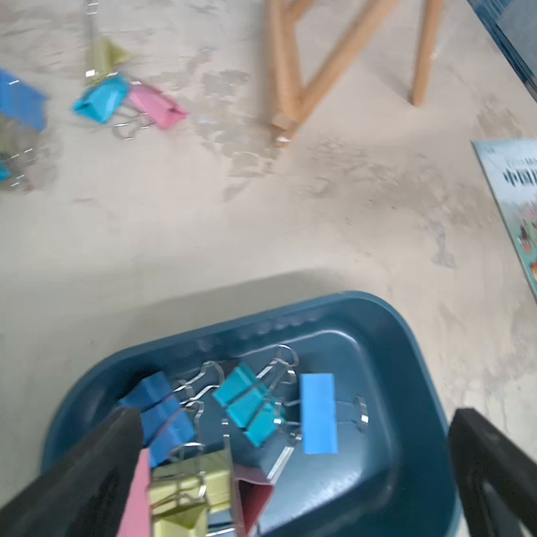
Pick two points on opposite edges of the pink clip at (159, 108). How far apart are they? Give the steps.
Physical span ≈ 5.9 cm
Edge pixels: (131, 84), (176, 122)
Span in pixels = √((176 - 131)² + (122 - 84)²) = 59 px
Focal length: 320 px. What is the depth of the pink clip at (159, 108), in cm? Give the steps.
Distance from the camera = focal length · physical span / span in pixels = 320 · 5.9 / 59 = 32.0 cm
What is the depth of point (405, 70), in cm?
47.0
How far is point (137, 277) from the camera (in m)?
0.272
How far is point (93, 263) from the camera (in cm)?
26.7
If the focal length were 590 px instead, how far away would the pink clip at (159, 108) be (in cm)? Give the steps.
Distance from the camera = focal length · physical span / span in pixels = 590 · 5.9 / 59 = 59.0 cm
